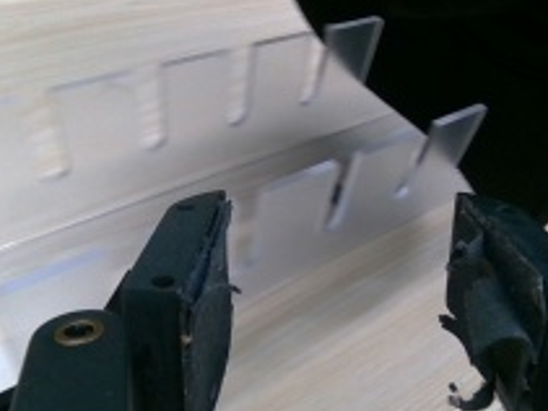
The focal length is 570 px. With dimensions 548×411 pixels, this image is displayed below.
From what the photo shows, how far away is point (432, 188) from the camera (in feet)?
0.814

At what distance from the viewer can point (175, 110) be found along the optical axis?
21.7 centimetres

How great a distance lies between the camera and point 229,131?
0.799 feet

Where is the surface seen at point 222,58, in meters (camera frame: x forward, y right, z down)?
(0.212, -0.019, -0.055)

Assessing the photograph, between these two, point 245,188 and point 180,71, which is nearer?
point 180,71

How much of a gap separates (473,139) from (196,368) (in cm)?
18.3

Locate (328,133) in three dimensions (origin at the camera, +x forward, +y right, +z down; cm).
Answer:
(29.1, 2.8, -3.7)

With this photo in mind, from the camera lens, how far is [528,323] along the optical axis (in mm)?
78

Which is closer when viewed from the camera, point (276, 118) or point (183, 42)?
point (276, 118)

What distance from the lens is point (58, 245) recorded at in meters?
0.223

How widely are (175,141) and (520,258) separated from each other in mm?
169

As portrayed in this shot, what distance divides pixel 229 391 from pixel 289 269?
0.051 m

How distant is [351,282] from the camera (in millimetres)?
239

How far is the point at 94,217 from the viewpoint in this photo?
9.22 inches

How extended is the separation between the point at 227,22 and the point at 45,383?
0.319 meters

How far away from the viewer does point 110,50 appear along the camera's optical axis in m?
0.312

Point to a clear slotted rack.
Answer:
[172, 159]
